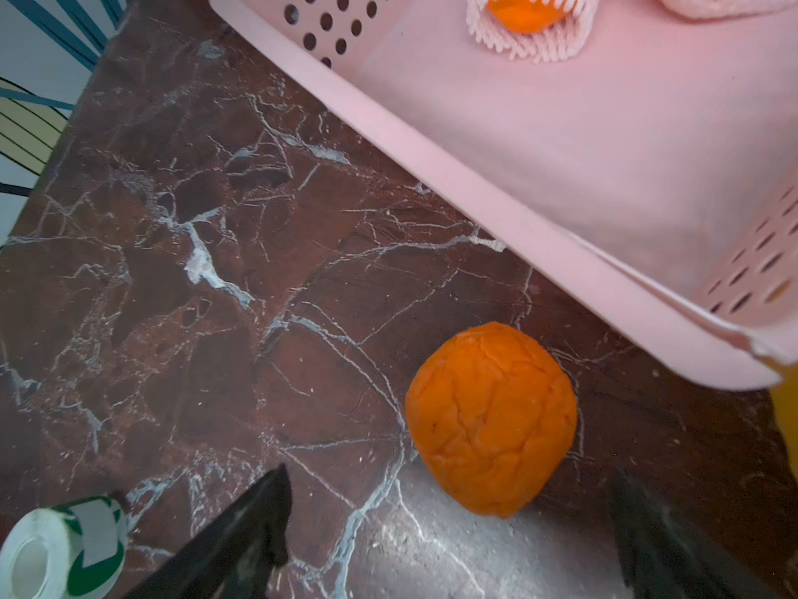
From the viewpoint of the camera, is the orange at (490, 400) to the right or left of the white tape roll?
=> Right.
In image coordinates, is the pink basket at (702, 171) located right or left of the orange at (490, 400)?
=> Right.
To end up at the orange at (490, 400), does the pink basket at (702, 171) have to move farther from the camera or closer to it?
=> Closer.
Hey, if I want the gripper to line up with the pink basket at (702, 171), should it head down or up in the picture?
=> Up.
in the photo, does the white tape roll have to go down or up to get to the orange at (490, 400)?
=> Up.
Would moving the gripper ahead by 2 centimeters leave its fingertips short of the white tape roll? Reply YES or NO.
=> YES.
